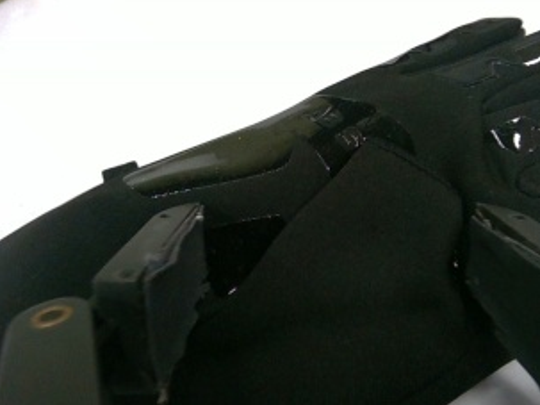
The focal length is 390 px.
ok so pixel (x=236, y=47) and pixel (x=234, y=266), which one is further away from the camera in this shot
Answer: pixel (x=236, y=47)
What's the range from the camera to pixel (x=216, y=75) (metres)? A rough figure will do. Number only.
Answer: 0.15
Is it the case that pixel (x=134, y=11) lies farther from the camera than pixel (x=337, y=195)? Yes or no?
Answer: yes
